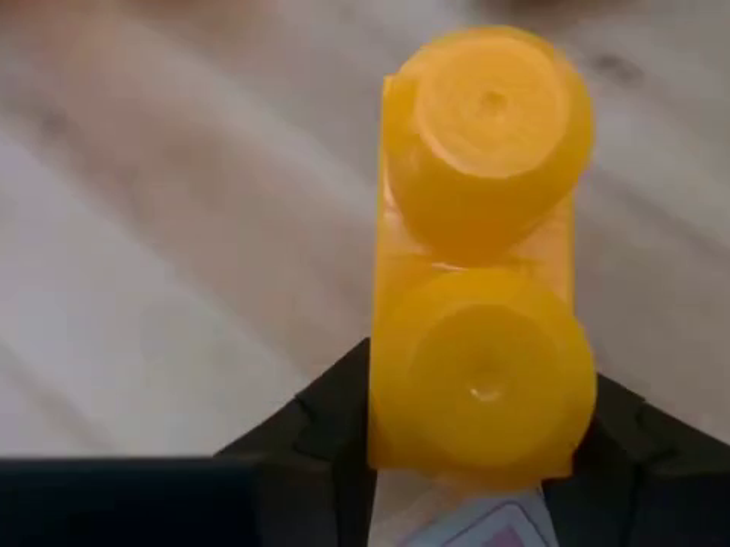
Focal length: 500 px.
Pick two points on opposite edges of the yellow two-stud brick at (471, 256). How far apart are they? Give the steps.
Real span ≈ 3.0 cm
Opposite edges: (375, 255), (570, 259)
Apparent span = √((570 − 375)² + (259 − 255)²) = 195 px
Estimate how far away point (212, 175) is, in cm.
12.4
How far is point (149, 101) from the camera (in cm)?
12.7
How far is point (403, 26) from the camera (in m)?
0.122
